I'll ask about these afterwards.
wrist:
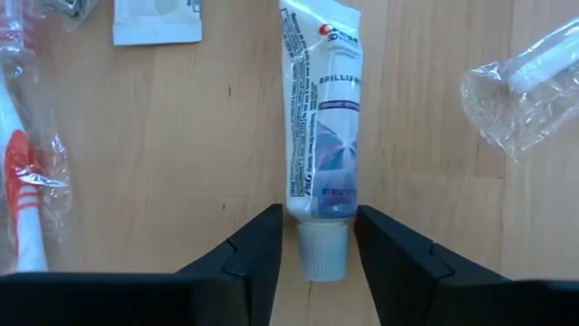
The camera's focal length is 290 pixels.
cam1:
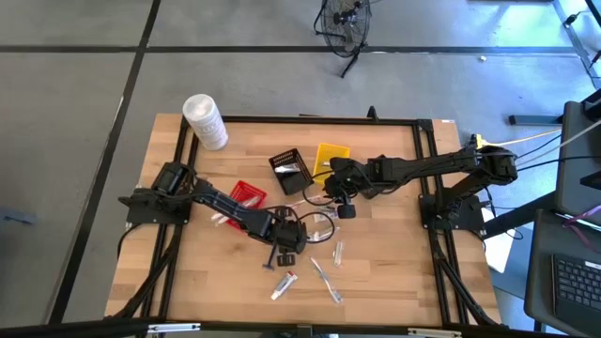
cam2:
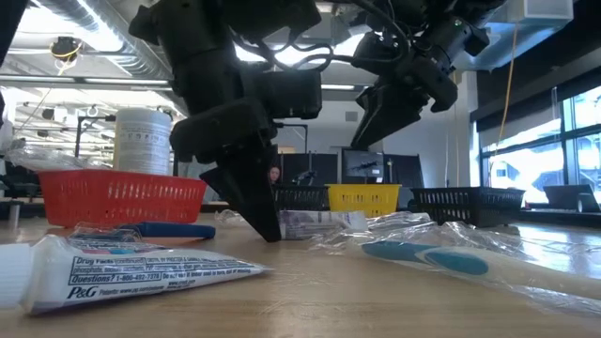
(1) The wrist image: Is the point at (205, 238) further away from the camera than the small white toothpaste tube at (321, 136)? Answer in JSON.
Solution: {"value": true}
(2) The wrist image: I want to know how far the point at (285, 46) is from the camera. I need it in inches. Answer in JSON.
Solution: {"value_in": 3.6}
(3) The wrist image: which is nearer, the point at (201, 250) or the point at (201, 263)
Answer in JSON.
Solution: {"value": "point at (201, 263)"}
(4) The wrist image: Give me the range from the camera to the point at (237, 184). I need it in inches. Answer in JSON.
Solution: {"value_in": 4.2}
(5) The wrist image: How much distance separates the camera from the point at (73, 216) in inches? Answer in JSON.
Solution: {"value_in": 4.4}
